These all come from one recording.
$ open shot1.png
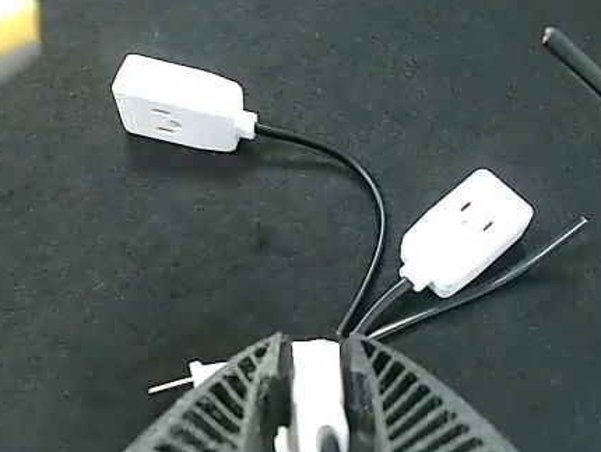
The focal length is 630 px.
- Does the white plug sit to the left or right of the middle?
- Right.
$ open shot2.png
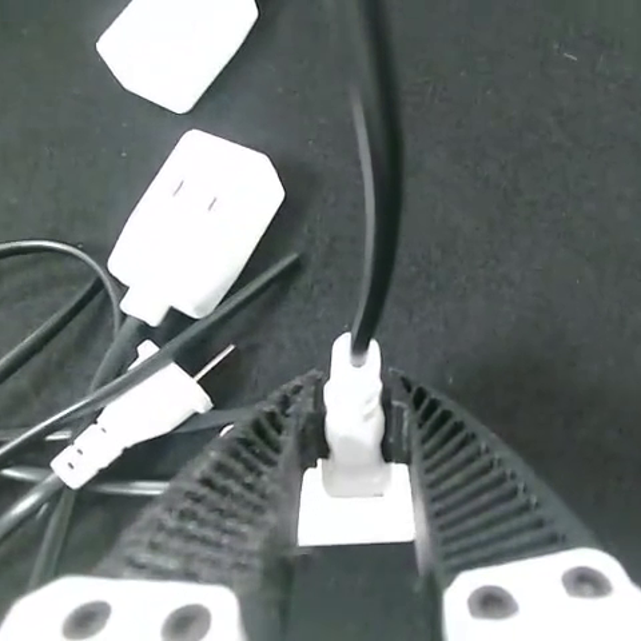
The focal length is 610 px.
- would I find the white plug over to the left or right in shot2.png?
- Left.
